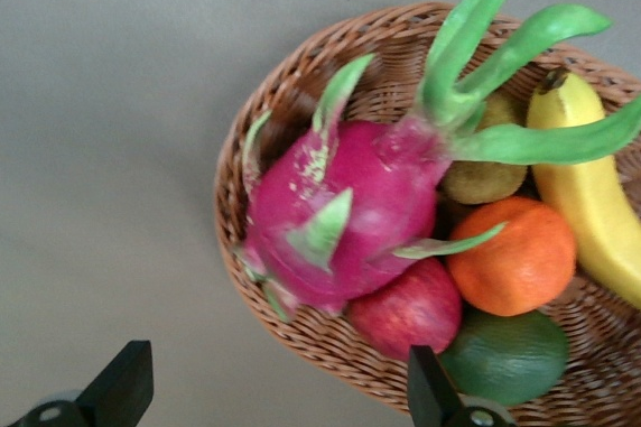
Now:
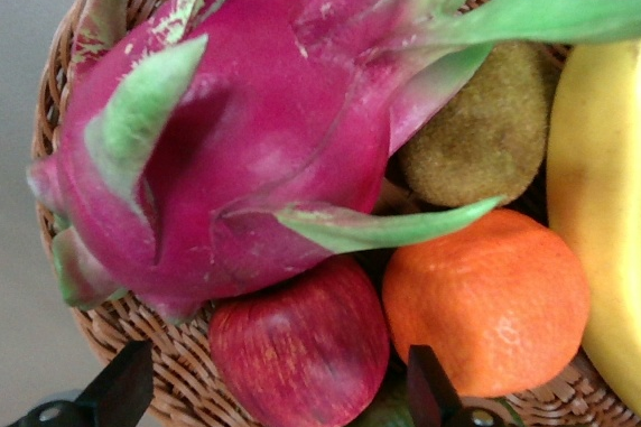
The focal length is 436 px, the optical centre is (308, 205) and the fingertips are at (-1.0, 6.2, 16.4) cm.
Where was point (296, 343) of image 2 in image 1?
[409, 310]
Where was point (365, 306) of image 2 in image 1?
[441, 278]
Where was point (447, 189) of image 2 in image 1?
[473, 196]
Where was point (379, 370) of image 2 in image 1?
[458, 312]
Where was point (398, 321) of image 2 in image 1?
[462, 281]
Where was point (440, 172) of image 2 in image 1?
[466, 187]
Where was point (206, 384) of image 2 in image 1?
[349, 345]
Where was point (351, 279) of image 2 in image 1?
[429, 265]
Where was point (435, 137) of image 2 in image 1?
[459, 169]
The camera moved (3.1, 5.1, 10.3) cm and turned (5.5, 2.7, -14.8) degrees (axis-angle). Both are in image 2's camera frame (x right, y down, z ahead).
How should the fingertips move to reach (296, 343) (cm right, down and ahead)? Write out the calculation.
Match in image 1: (409, 310)
Lens distortion: small
With the camera's turn undone = (409, 310) rotated by (-5.5, -2.7, 14.8) degrees = (354, 374)
Shift in x = 354 - 296 = 58 px
Pixels from centre = 354 - 308 = 46 px
Depth = (focal length · move right - pixels from centre · move ahead) / shift = (436 · 3.1 - 46 · 10.3) / 58 = (1351.6 - 473.8) / 58 = 877.8 / 58 = 15.1 cm
Right of the camera = (x - centre x) · depth / focal length = (296 - 308) · 15.1 / 436 = -0.4 cm
Down from the camera = (y - centre y) · depth / focal length = (343 - 205) · 15.1 / 436 = 4.8 cm
Offset = (right, down, depth) - fingertips = (-0.4, 4.8, 15.1) - (-1.0, 6.2, 16.4) = (0.6, -1.4, -1.3) cm
Between the fingers? maybe
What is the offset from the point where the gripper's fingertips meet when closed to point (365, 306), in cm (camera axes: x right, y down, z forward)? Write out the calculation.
Match in image 1: (441, 278)
Lens distortion: small
With the camera's turn undone = (441, 278) rotated by (-5.5, -2.7, 14.8) degrees = (393, 350)
Shift in y = 350 - 306 = 44 px
Pixels from centre = 350 - 205 = 145 px
Depth = (focal length · move down - pixels from centre · move ahead) / shift = (436 · 5.1 - 145 · 10.3) / 44 = (2223.6 - 1493.5) / 44 = 730.1 / 44 = 16.6 cm
Right of the camera = (x - centre x) · depth / focal length = (365 - 308) · 16.6 / 436 = 2.2 cm
Down from the camera = (y - centre y) · depth / focal length = (306 - 205) · 16.6 / 436 = 3.8 cm
Offset = (right, down, depth) - fingertips = (2.2, 3.8, 16.6) - (-1.0, 6.2, 16.4) = (3.2, -2.4, 0.2) cm
Between the fingers? no
